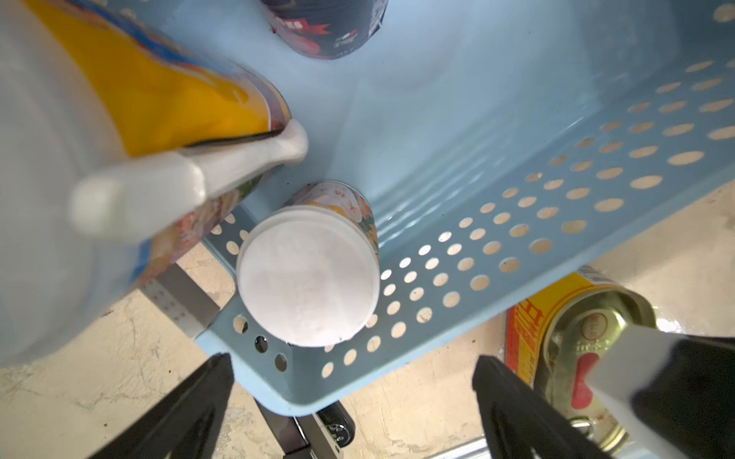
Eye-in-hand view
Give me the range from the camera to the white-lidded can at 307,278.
about 4.4 inches

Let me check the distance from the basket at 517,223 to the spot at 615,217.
about 1.5 inches

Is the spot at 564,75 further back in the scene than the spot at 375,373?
yep

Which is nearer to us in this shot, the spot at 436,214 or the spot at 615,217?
the spot at 615,217

